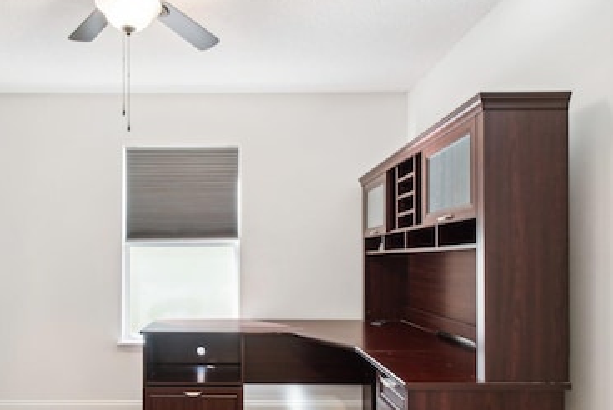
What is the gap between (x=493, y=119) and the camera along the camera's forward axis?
198 cm

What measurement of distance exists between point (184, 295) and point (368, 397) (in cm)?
159

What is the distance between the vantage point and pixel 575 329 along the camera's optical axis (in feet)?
6.65

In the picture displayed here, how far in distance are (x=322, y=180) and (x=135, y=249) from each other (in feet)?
5.11

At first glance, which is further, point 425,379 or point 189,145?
point 189,145

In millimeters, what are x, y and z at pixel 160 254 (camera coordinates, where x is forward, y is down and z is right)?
(3811, 391, -1163)

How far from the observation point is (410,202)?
9.42 feet

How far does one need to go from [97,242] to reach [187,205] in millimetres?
755

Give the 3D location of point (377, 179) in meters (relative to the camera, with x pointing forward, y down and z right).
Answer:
(3.35, -0.15, 0.43)

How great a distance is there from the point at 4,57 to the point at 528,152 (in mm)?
3022

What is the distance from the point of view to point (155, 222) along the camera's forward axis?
3778 millimetres

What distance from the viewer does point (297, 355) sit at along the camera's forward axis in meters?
3.45

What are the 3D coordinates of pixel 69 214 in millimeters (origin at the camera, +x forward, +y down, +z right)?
(3658, 67, -1843)

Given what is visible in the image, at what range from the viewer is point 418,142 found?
2.63 meters

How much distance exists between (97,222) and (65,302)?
67 cm

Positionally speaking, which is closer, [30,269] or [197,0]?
[197,0]

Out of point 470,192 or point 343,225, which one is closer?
point 470,192

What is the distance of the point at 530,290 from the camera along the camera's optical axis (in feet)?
6.38

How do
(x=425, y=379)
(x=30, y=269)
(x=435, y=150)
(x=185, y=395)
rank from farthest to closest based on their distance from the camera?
(x=30, y=269), (x=185, y=395), (x=435, y=150), (x=425, y=379)

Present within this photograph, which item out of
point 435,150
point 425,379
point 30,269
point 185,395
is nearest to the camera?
point 425,379

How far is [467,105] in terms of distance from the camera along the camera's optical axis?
2.07m

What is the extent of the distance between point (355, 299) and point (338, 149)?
1.17 meters

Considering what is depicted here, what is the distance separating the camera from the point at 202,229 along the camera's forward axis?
3.82 metres
